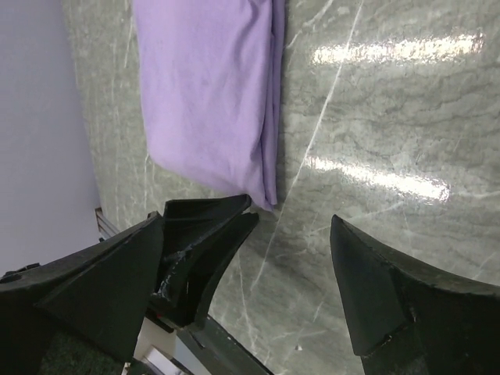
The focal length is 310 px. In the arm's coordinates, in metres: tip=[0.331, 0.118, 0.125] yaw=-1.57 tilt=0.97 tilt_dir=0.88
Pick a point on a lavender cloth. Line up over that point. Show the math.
Lavender cloth: at (211, 52)
Spot straight below the gripper: (368, 177)
Gap right in the image ≈ -0.149 m
Gap up in the image ≈ 0.091 m
Image right, in the arm's axes = (cos(yaw), sin(yaw)) = (cos(-1.57), sin(-1.57)) = (0.001, -1.000)
Image up, in the arm's axes = (-sin(yaw), cos(yaw)) = (1.000, 0.001)
Move = gap right · image right + gap up · image up = -0.149 · (0.001, -1.000) + 0.091 · (1.000, 0.001) = (0.091, 0.149) m
Goal = tip + move = (0.331, 0.118) + (0.091, 0.149) = (0.422, 0.267) m
Distance to move = √(0.091² + 0.149²) = 0.175 m
Lined up before the move (within 0.02 m)? 0.175 ≥ 0.02, so no
